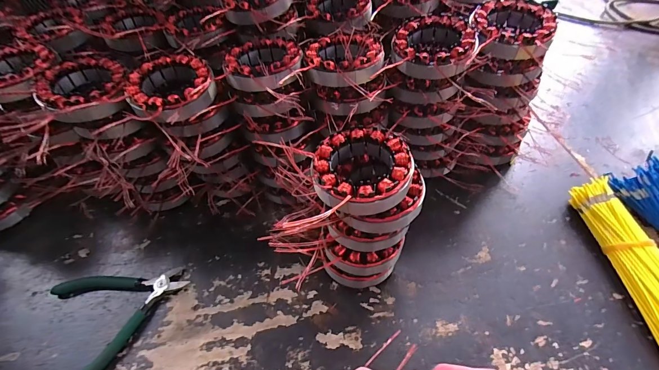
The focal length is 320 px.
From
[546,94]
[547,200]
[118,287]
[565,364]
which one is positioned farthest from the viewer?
[546,94]

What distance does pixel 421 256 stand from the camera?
38.1cm

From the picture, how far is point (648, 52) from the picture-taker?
0.612m

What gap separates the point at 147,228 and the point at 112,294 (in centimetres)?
8.8

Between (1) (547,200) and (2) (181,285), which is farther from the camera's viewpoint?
(1) (547,200)

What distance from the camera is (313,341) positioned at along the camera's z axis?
325 millimetres

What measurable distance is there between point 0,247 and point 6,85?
23.8cm

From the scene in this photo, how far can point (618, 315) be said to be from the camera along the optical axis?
32.3cm

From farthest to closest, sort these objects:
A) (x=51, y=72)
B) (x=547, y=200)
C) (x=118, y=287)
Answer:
(x=547, y=200)
(x=118, y=287)
(x=51, y=72)

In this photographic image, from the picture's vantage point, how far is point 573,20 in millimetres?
701

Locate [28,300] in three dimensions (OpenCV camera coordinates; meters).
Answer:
(-0.353, 0.136, 0.370)

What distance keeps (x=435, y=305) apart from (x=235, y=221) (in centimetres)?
27.4

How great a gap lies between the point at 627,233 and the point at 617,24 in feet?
2.008

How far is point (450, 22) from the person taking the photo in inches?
13.81

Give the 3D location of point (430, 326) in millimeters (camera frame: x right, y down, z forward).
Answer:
(105, 148, 327)

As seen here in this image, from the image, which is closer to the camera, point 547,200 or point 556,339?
point 556,339

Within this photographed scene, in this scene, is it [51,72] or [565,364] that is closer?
[565,364]

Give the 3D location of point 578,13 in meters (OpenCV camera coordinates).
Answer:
(0.584, -0.404, 0.740)

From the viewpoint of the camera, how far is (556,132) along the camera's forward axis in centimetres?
49.2

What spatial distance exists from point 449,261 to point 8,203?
1.904 feet

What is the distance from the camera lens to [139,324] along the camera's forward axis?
34.5 cm

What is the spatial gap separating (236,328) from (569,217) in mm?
421

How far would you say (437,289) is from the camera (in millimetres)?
354
